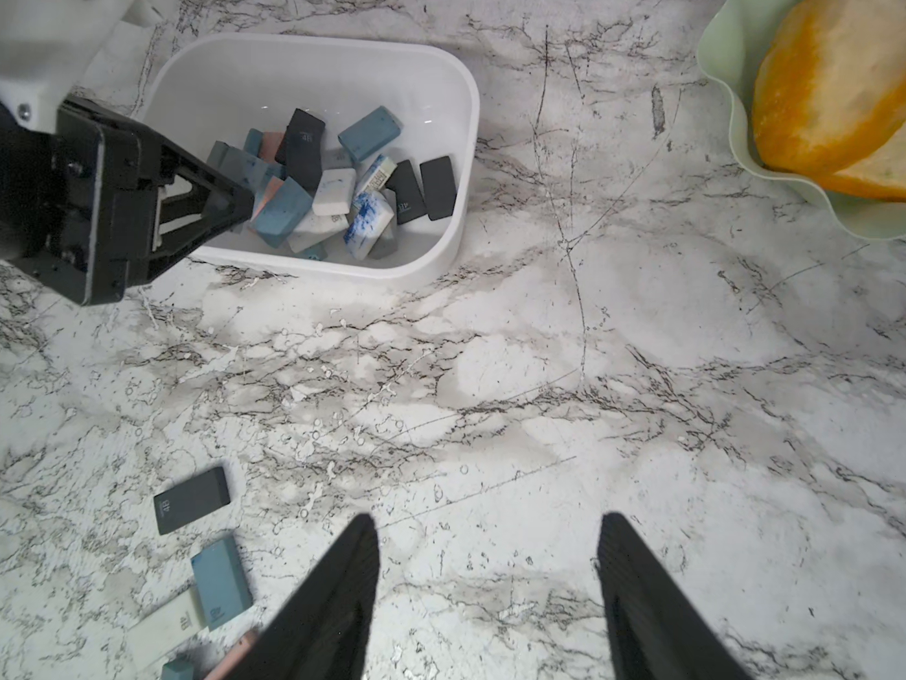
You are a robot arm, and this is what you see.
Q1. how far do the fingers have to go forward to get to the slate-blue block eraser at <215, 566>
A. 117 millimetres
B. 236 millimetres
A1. A

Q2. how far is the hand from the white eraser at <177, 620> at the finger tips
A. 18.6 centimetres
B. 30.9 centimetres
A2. B

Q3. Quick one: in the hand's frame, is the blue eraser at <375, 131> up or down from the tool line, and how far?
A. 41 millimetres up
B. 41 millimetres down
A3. A

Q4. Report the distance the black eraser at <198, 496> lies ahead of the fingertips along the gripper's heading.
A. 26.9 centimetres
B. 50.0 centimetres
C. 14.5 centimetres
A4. C

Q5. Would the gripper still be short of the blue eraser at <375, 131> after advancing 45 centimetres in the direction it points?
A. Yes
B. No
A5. B

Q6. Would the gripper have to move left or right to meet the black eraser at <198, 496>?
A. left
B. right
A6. A

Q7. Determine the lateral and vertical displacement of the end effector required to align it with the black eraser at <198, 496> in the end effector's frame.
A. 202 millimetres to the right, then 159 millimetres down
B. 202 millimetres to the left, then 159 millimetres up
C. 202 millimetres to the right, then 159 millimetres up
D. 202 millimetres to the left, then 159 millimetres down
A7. D

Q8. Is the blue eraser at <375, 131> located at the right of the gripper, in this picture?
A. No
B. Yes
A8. A

